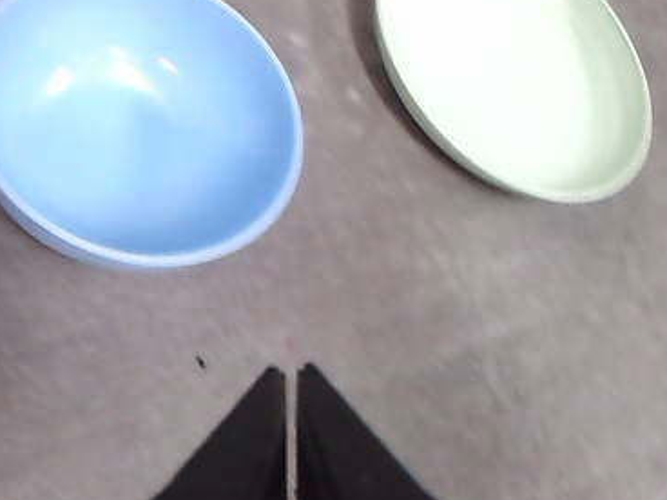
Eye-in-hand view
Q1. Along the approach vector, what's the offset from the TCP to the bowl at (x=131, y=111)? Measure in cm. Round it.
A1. 26 centimetres or so.

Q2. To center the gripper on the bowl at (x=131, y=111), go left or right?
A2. Hmm, left.

